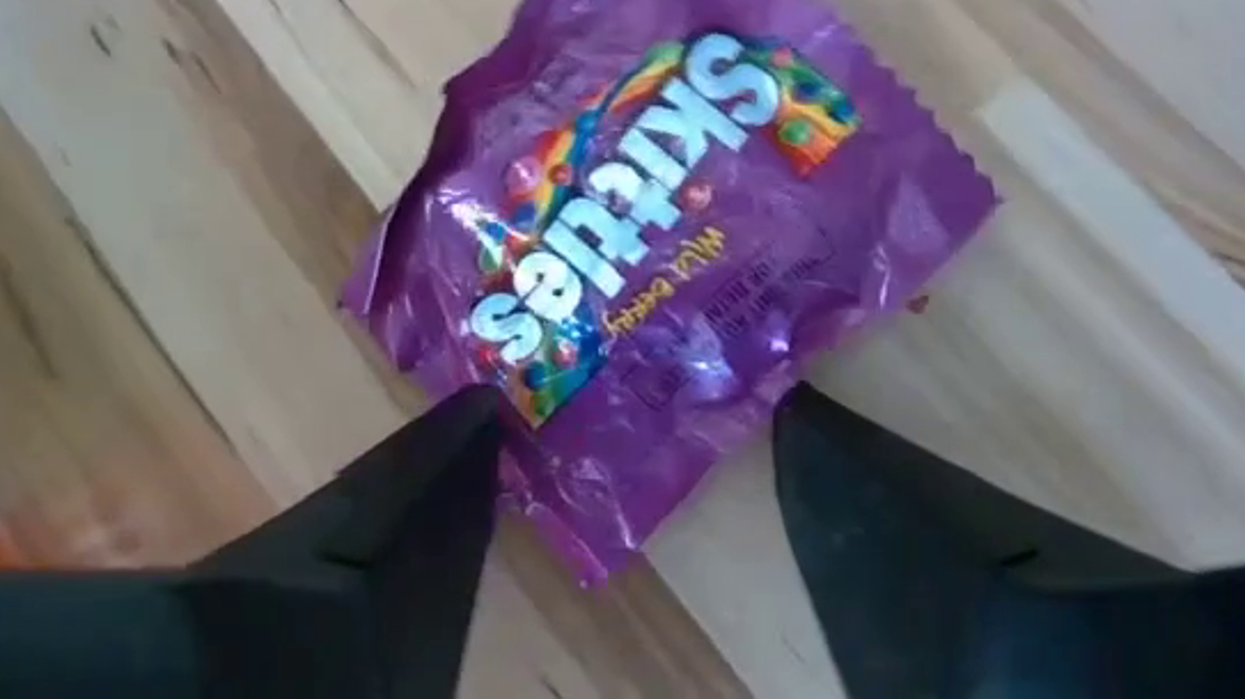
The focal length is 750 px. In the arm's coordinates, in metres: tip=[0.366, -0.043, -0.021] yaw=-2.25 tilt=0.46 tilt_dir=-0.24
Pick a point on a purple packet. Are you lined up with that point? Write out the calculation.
Purple packet: pixel (695, 195)
Where the gripper would land: (644, 422)
Error right in the picture ~ 0.009 m
Error up in the picture ~ 0.028 m
Picture right, in the arm's axes = (cos(yaw), sin(yaw)) = (cos(-2.25), sin(-2.25)) = (-0.628, -0.778)
Picture up, in the arm's axes = (-sin(yaw), cos(yaw)) = (0.778, -0.628)
Move = error right * picture right + error up * picture up = 0.009 * (-0.628, -0.778) + 0.028 * (0.778, -0.628) = (0.016, -0.025) m
Goal = tip + move = (0.366, -0.043) + (0.016, -0.025) = (0.382, -0.068) m
Distance to move = sqrt(0.016**2 + (-0.025)**2) = 0.030 m
Lined up (within 0.02 m)? 0.030 >= 0.02, so no
